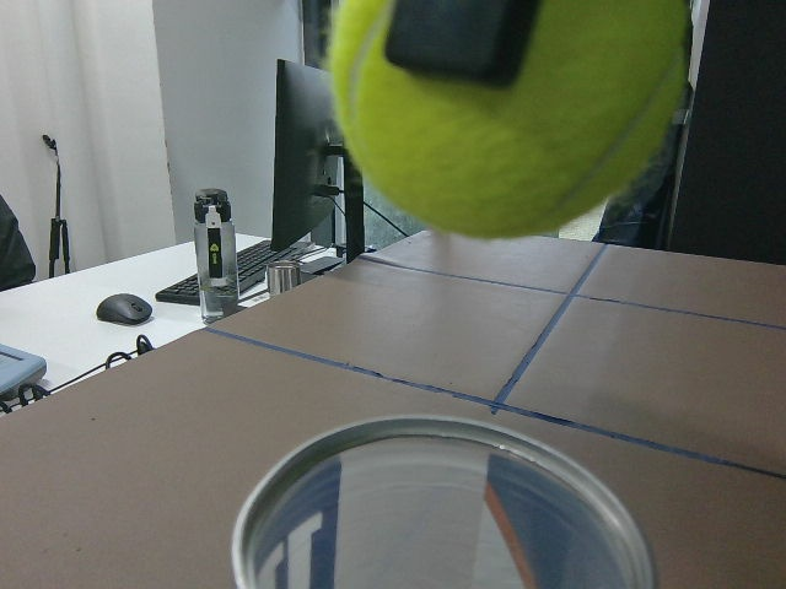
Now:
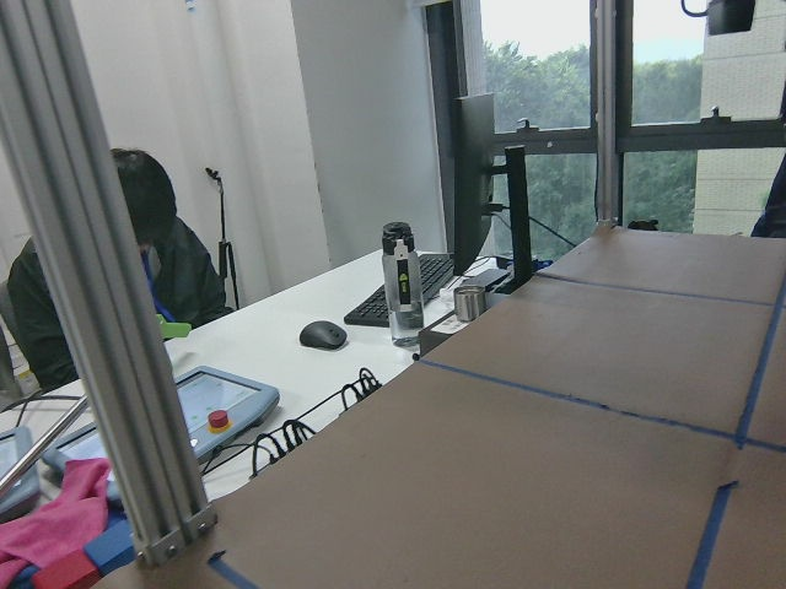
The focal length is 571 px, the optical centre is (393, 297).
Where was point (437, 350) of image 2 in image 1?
[229, 319]
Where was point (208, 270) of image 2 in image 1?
[13, 237]
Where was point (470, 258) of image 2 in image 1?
[293, 236]
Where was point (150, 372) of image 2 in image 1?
out of view
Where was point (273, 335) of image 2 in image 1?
[68, 307]
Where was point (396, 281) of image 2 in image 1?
[206, 252]
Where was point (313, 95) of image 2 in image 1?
[168, 68]
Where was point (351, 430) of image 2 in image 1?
[91, 392]
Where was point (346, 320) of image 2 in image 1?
[158, 297]
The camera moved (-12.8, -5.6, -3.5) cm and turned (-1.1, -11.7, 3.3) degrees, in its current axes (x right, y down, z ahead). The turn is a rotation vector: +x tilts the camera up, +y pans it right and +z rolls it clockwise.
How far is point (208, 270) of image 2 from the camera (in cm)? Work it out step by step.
Same point in image 1: (13, 237)
Lens distortion: small
With the camera's turn undone = (13, 237) rotated by (1.1, 11.7, -3.3) degrees = (160, 249)
Shift in x = 160 − 208 = -48 px
Pixels from centre = 160 − 393 = -233 px
Depth = (focal length × move right − pixels from centre × move ahead) ÷ shift = (571 × (-12.8) − (-233) × (-3.5)) ÷ (-48) = (-7308.8 − 815.5) ÷ (-48) = -8124.3 ÷ (-48) = 169.3 cm
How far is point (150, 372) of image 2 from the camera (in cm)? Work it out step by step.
Same point in image 1: out of view, so can't triangulate
Estimated depth ≈ 46.3 cm
